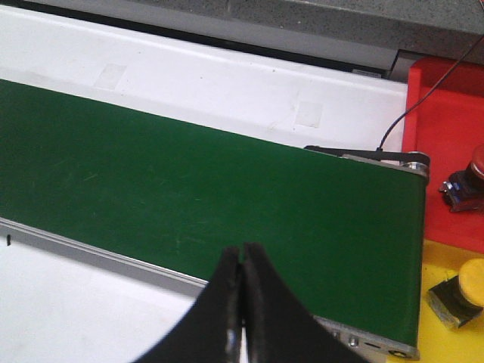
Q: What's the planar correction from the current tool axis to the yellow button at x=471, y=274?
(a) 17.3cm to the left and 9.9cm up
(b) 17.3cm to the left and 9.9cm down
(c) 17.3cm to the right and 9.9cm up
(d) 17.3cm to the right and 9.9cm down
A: d
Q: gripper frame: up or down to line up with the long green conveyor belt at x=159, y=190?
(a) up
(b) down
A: b
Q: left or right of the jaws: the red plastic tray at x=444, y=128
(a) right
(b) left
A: a
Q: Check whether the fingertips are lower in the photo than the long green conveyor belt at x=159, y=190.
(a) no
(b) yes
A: b
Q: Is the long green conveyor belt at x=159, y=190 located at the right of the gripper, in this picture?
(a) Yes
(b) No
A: b
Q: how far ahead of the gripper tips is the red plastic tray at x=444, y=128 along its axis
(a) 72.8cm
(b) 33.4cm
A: b
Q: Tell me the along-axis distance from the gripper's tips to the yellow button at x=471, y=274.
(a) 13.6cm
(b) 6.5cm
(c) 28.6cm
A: a
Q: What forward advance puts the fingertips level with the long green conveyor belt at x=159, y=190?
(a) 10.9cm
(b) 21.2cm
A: b
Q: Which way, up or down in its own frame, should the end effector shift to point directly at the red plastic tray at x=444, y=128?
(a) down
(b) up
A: a
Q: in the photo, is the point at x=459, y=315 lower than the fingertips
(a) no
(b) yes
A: b
